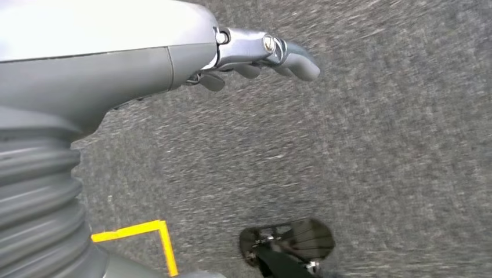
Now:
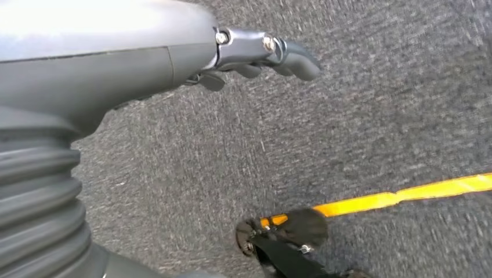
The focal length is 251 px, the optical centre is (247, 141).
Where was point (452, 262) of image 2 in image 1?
out of view
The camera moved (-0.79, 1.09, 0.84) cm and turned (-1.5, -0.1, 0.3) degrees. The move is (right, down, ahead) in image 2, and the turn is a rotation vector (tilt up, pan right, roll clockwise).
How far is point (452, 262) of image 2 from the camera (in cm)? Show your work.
Same point in image 1: out of view, so can't triangulate
Estimated depth ≈ 21.2 cm
